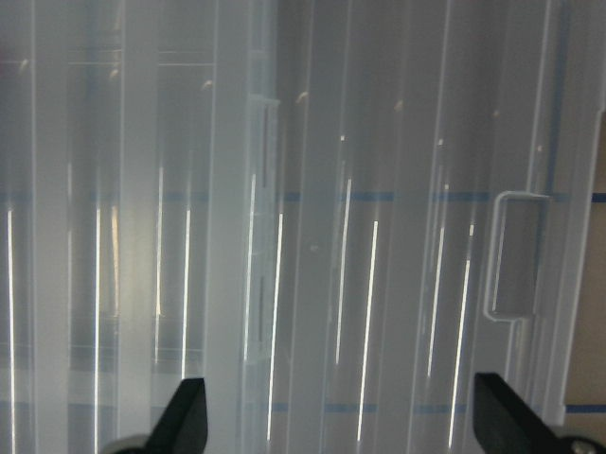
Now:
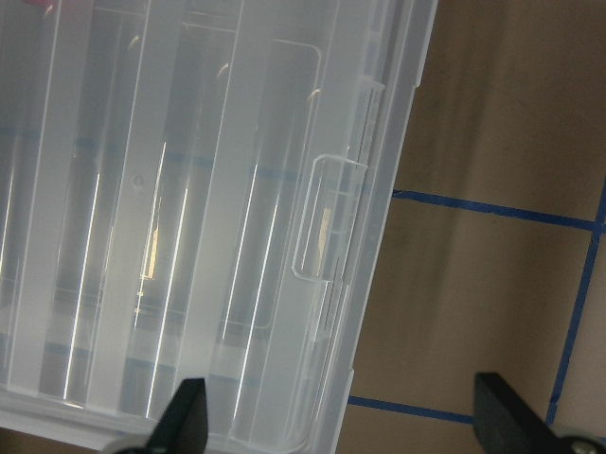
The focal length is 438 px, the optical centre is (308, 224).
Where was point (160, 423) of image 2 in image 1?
on the gripper
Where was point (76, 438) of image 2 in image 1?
out of view
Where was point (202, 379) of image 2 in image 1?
on the gripper
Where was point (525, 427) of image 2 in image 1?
on the gripper
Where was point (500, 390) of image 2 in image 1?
on the gripper
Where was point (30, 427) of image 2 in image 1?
out of view
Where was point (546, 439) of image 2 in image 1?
on the gripper
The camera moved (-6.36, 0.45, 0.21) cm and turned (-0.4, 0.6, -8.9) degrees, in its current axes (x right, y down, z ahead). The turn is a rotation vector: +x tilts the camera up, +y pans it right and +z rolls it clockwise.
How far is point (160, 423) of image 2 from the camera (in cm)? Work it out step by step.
Same point in image 1: it moves with the camera, so can't triangulate
Estimated depth ≈ 11.8 cm
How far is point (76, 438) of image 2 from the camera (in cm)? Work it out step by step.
Same point in image 1: out of view, so can't triangulate
Estimated depth ≈ 34.5 cm
